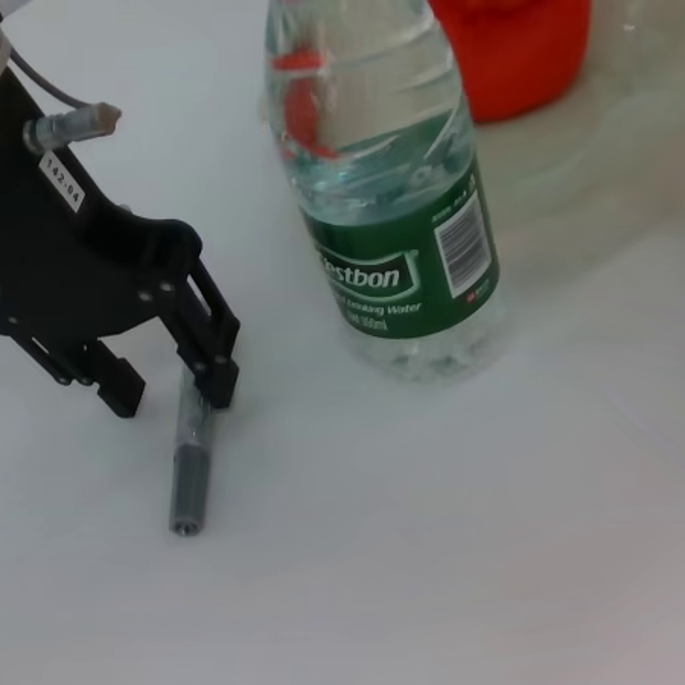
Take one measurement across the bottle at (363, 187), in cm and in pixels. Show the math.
Actual span: about 5.4 cm
Edges: (300, 205), (475, 157)
Span in pixels = sqrt((475 - 300)^2 + (205 - 157)^2) = 181 px
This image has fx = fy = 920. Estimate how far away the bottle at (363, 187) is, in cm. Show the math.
Depth = focal length * actual span / span in pixels = 920 * 5.4 / 181 = 27.4 cm
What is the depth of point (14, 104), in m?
0.253
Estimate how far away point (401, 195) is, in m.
0.267
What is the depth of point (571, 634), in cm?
25.3
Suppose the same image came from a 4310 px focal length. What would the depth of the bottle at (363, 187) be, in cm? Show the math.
Depth = focal length * actual span / span in pixels = 4310 * 5.4 / 181 = 128.6 cm
